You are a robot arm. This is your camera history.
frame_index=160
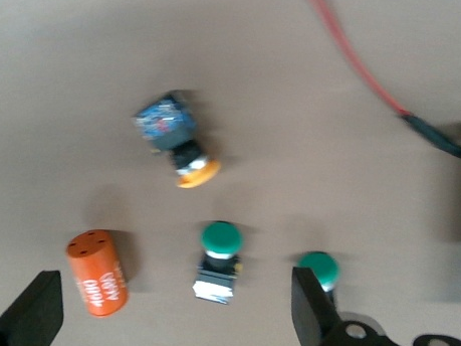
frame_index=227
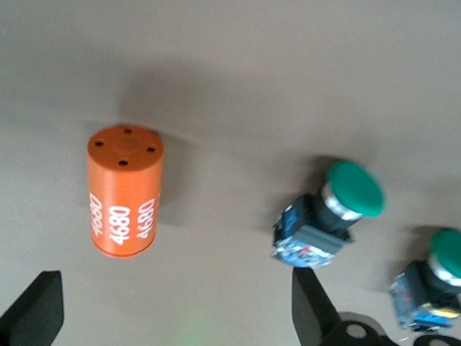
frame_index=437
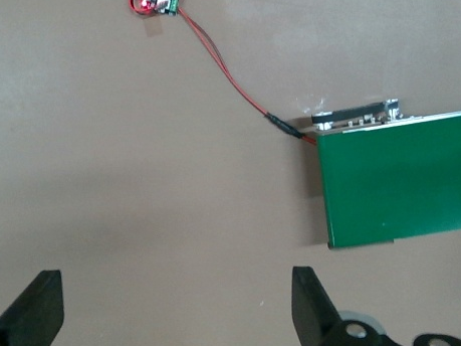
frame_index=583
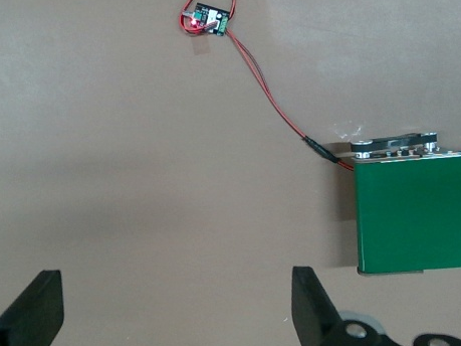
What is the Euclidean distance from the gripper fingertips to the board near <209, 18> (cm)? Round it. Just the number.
44
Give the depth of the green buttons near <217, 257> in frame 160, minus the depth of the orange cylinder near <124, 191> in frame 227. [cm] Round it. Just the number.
13
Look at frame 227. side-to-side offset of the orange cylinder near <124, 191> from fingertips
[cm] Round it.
4 left
